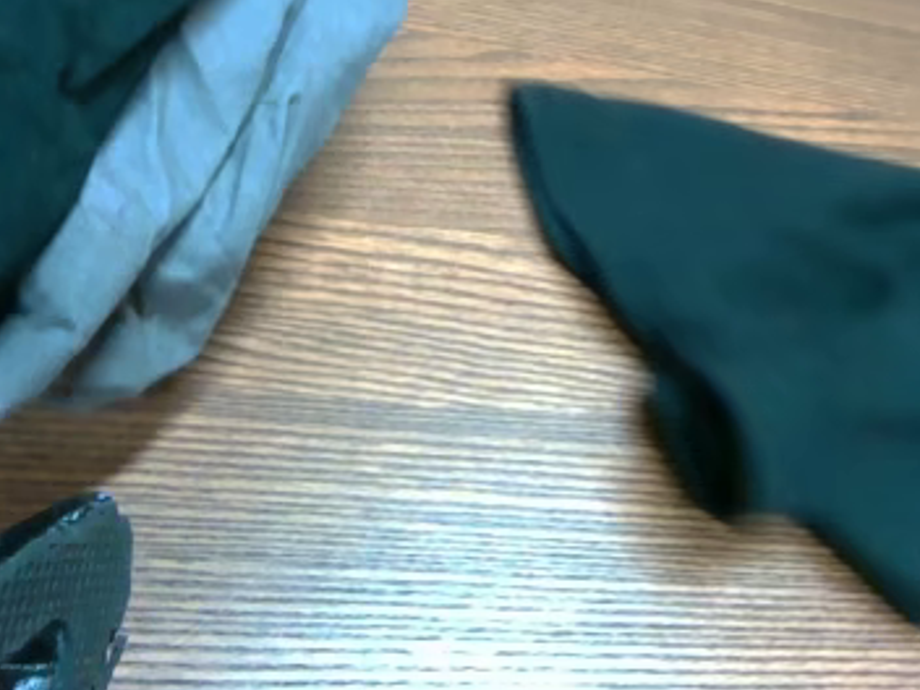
How far does the hand have to reach forward to get level with the grey garment at x=233, y=111?
a. 0.029 m b. 0.114 m c. 0.057 m
b
sideways move needed to align with the grey garment at x=233, y=111?
a. left 0.067 m b. right 0.067 m
a
